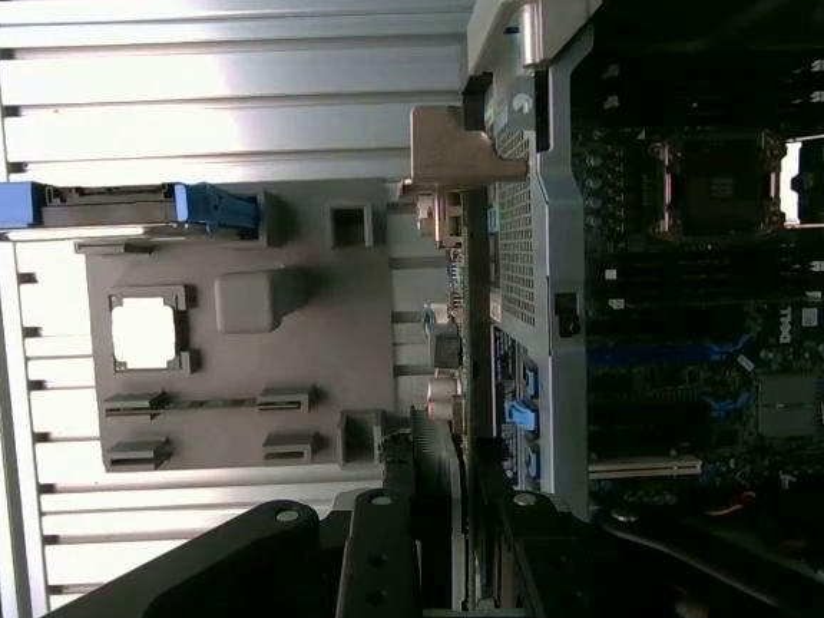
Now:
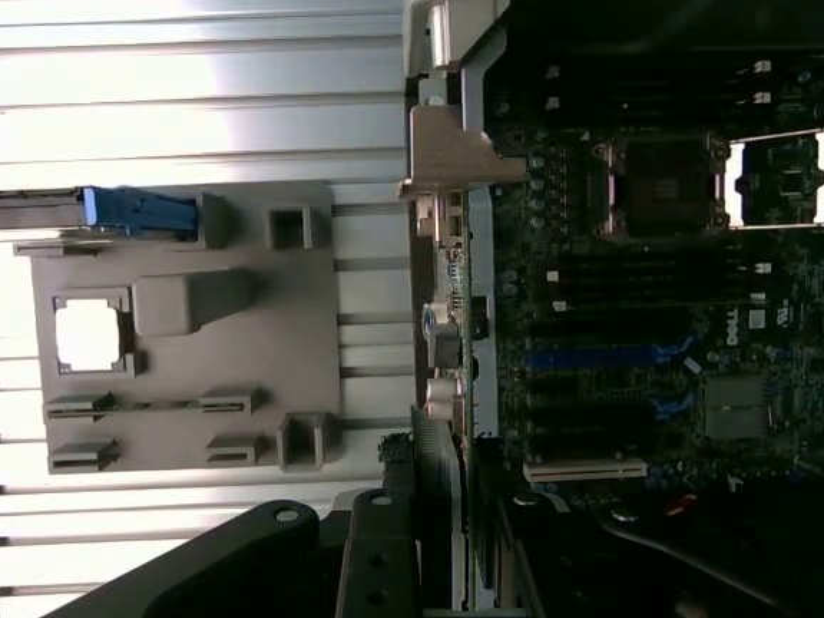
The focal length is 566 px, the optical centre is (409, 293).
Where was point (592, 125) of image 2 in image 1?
[648, 124]
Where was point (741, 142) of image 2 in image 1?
[798, 141]
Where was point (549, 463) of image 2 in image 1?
[604, 461]
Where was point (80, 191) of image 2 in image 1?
[169, 187]
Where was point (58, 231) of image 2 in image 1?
[142, 228]
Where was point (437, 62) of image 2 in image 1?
[527, 60]
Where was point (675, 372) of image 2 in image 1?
[728, 369]
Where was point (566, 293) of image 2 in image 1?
[623, 291]
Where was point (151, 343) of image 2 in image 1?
[206, 341]
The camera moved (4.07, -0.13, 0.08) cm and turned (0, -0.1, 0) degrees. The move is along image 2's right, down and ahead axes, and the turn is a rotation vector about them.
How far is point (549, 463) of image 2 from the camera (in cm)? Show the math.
Same point in image 1: (604, 461)
Lens distortion: small
With the camera's turn undone = (604, 461) rotated by (0, 0.1, 0) degrees = (605, 461)
Disparity in x = 605 − 549 = 56 px
Pixels from centre = 605 − 409 = 196 px
Depth = (focal length × move right − pixels from centre × move ahead) / disparity = (566 × 4.07 − 196 × 0.08) / 56 = (2303.62 − 15.68) / 56 = 2287.94 / 56 = 40.9 cm
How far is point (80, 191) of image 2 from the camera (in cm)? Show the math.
Same point in image 1: (169, 187)
Lens distortion: small
With the camera's turn undone = (169, 187) rotated by (0, 0.1, 0) degrees = (170, 187)
Disparity in x = 170 − 80 = 90 px
Pixels from centre = 170 − 409 = -239 px
Depth = (focal length × move right − pixels from centre × move ahead) / disparity = (566 × 4.07 − (-239) × 0.08) / 90 = (2303.62 − (-19.12)) / 90 = 2322.74 / 90 = 25.8 cm
